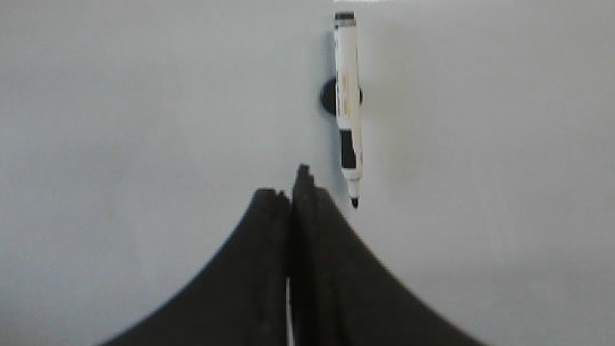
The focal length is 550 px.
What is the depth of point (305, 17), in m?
0.389
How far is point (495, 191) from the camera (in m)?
0.404
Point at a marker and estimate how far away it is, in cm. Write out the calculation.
Pixel: (344, 30)
Opposite edges: (344, 12), (351, 203)
Size in pixels = sqrt((351 - 344)**2 + (203 - 12)**2) = 191 px
Real size ~ 13.1 cm
Distance = focal length * real size / size in pixels = 550 * 13.1 / 191 = 37.7 cm
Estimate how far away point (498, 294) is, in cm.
41.5
